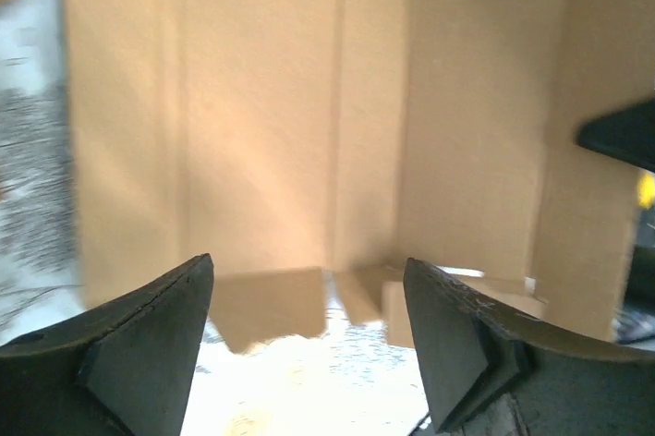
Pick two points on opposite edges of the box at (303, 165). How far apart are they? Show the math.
Real size ≈ 28.5 cm
Endpoints: (76, 165), (629, 165)
Apparent size = 629 − 76 = 553 px
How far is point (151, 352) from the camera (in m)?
0.093
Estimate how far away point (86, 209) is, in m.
0.194
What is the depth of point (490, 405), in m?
0.079
